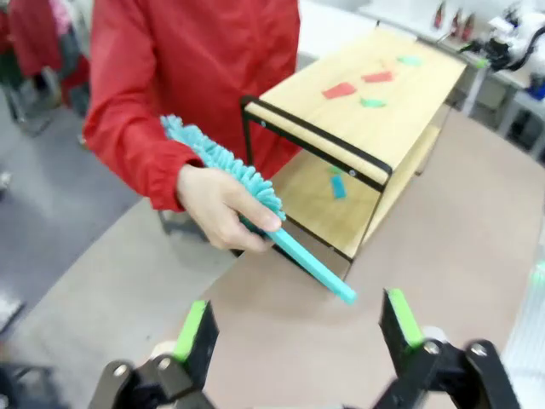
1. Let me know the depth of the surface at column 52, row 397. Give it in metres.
1.087
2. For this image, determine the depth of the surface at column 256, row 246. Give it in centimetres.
33.6
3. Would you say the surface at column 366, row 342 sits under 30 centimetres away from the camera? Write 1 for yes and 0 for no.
0
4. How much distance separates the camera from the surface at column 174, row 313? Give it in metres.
1.478
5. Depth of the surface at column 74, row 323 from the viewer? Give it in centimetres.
141.7
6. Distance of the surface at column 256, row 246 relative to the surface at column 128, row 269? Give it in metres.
1.547
